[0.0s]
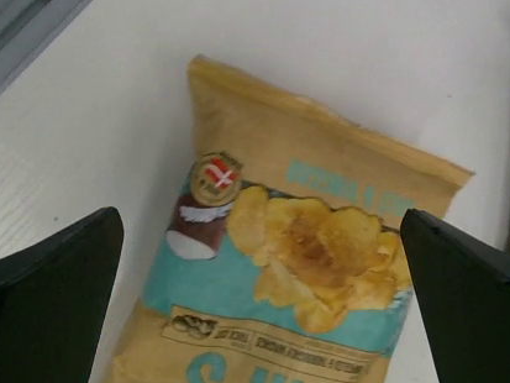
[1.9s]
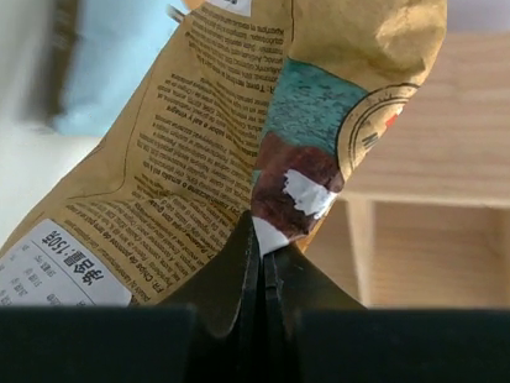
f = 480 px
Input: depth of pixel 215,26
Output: ~0.152 m
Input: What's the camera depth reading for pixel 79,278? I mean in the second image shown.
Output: ~0.137 m
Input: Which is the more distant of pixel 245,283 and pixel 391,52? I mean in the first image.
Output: Pixel 391,52
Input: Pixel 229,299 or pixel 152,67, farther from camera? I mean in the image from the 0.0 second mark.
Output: Pixel 152,67
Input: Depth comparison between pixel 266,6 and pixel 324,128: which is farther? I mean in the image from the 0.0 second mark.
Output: Pixel 266,6
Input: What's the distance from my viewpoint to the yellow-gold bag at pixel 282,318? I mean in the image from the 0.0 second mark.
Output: ~0.287 m
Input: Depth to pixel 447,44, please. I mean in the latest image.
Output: ~0.490 m
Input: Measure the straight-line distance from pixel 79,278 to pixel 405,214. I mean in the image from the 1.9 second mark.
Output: ~0.734 m
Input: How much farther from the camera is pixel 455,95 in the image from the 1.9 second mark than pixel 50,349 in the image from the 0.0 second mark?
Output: 0.353 m
